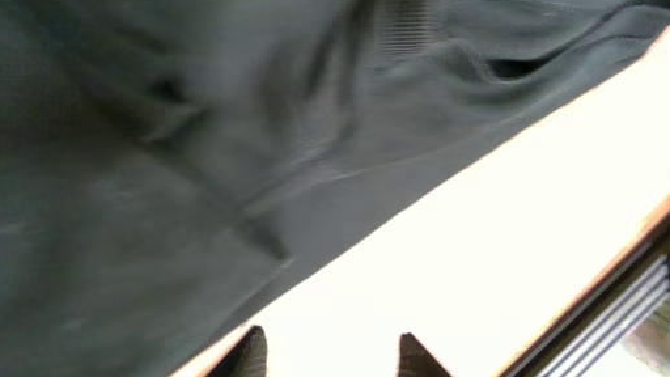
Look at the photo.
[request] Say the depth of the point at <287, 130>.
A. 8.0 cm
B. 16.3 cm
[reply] B.
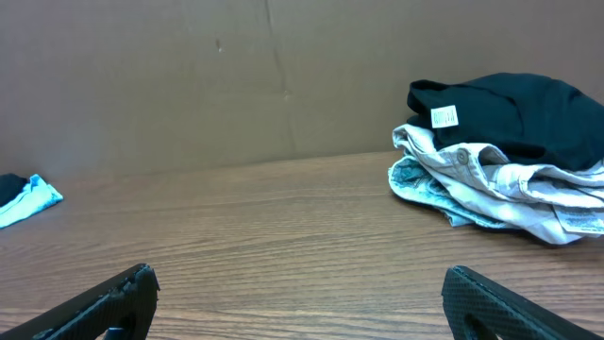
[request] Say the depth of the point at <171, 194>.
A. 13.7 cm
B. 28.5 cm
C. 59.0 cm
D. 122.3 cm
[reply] C.
